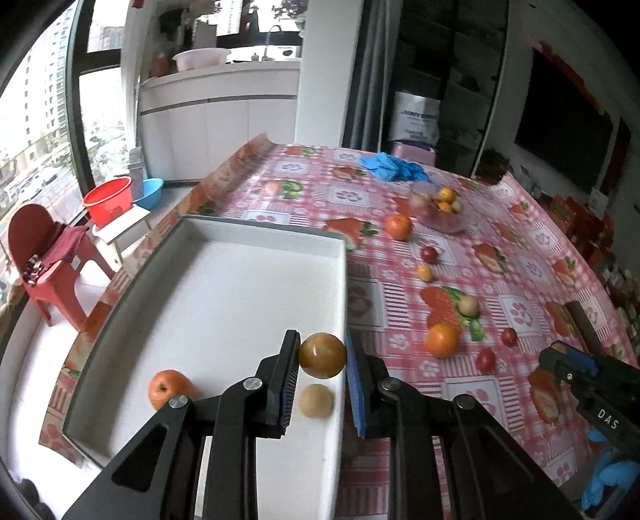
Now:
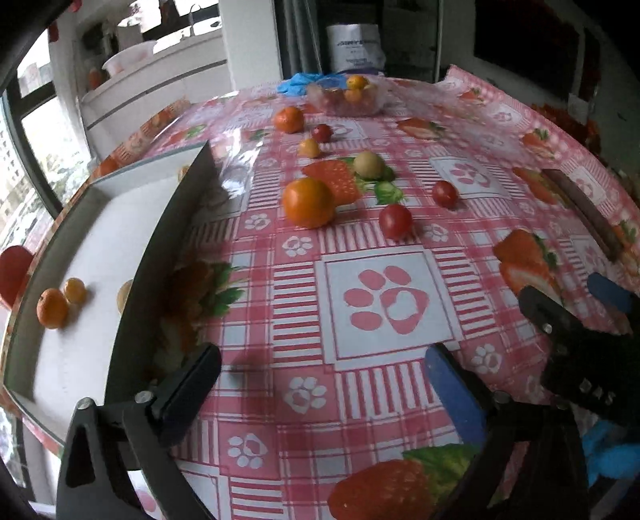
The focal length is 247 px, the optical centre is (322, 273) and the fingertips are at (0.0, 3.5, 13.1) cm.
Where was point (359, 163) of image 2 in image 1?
[465, 305]
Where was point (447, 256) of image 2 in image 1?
[505, 382]
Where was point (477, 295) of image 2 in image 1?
[516, 407]
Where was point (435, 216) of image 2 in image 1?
[501, 352]
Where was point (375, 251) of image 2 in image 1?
[471, 378]
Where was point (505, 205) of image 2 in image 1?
[538, 341]
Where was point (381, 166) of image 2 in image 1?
[477, 309]
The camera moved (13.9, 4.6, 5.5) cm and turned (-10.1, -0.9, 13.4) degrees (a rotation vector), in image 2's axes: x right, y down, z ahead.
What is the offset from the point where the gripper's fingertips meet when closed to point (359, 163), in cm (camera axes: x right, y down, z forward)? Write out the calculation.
Match in image 1: (465, 305)
Lens distortion: too large to triangulate
Estimated depth ≈ 19.3 cm
Right of the camera ≈ 3.1 cm
Down from the camera ≈ -9.3 cm
Offset = (right, down, depth) - fingertips = (3.1, -9.3, 19.3) - (0.0, 3.5, 13.1) = (3.1, -12.8, 6.2) cm
Between the fingers? no
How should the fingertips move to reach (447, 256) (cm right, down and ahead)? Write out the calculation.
Match in image 1: (505, 382)
Lens distortion: too large to triangulate
Estimated depth ≈ 15.2 cm
Right of the camera ≈ 8.4 cm
Down from the camera ≈ -1.2 cm
Offset = (right, down, depth) - fingertips = (8.4, -1.2, 15.2) - (0.0, 3.5, 13.1) = (8.4, -4.7, 2.1) cm
Between the fingers? no
